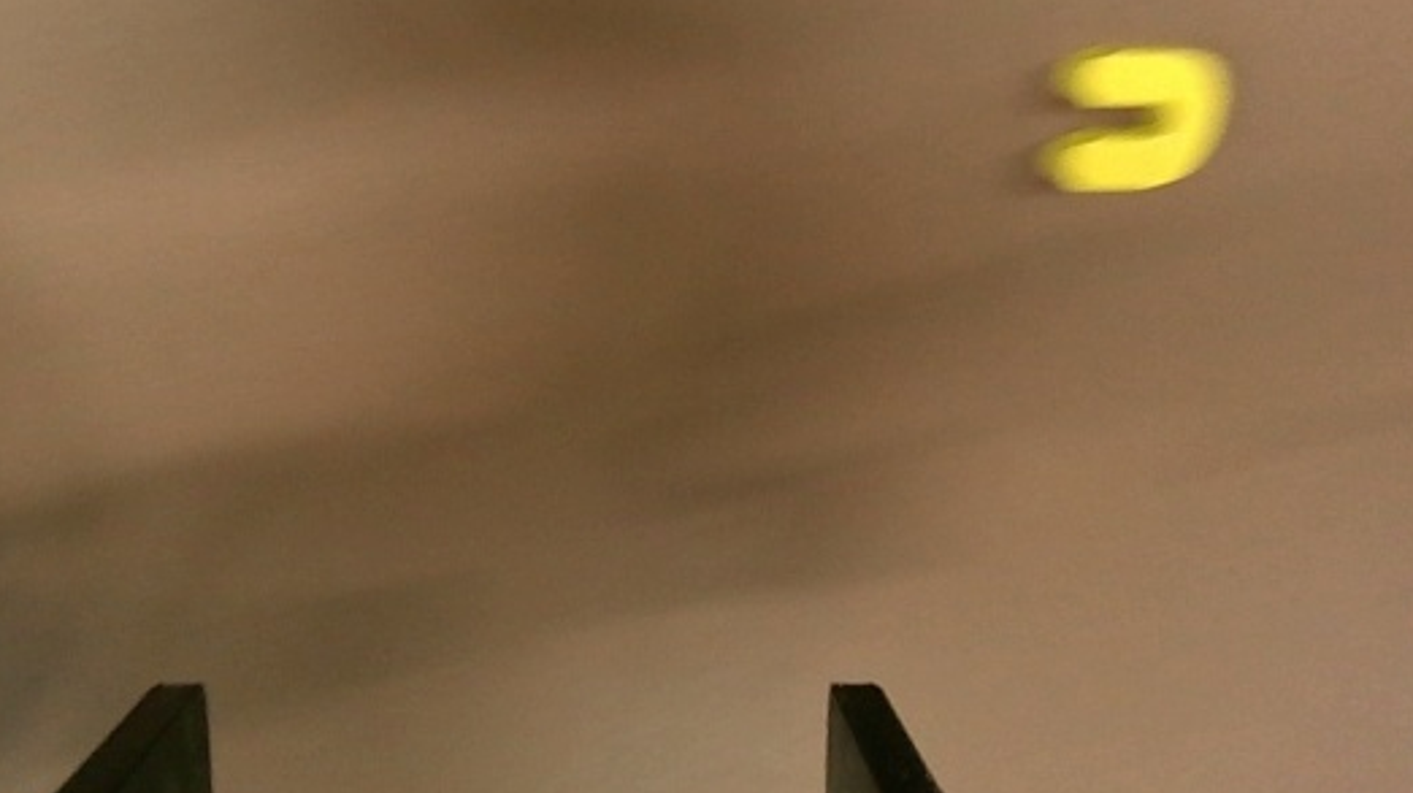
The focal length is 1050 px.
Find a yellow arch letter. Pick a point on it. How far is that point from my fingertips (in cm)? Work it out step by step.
Where the fingertips would meet: at (521, 706), depth ~ 16.4 cm
Yellow arch letter: at (1178, 87), depth ~ 17.3 cm
Forward = object depth - fingertip depth = 17.3 - 16.4 = 0.9 cm
Right of the fingertips ~ 10.8 cm
Down from the fingertips ~ -9.9 cm
Total distance = sqrt(forward**2 + right**2 + down**2) = sqrt(0.9**2 + 10.8**2 + (-9.9)**2) = 14.7 cm
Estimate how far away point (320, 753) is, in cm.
22.3
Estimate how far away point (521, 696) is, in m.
0.221
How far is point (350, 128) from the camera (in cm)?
17.0
